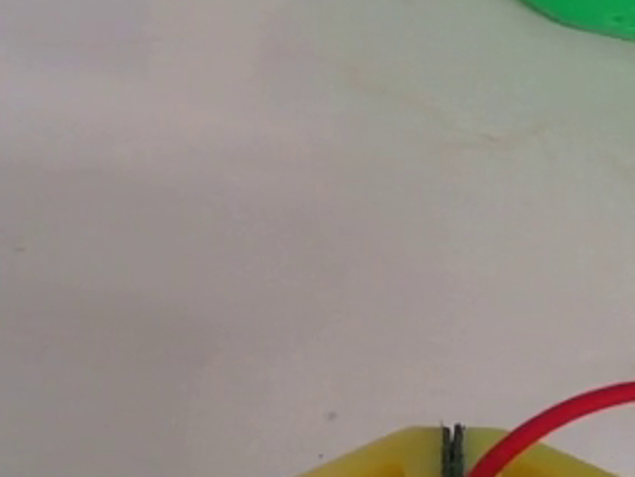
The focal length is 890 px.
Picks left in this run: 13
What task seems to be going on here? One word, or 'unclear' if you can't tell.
Unclear
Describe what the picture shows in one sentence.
A mostly bare pale surface with part of a green object at the top right, and a yellow piece with a dark middle and a curved red strand at the bottom.
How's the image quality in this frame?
It's soft and a bit blurry, with little fine detail.
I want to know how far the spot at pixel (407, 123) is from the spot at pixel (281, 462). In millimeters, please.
I get 87 mm.
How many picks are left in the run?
There are 13 picks left.
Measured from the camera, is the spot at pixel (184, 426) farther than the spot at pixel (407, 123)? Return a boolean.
False
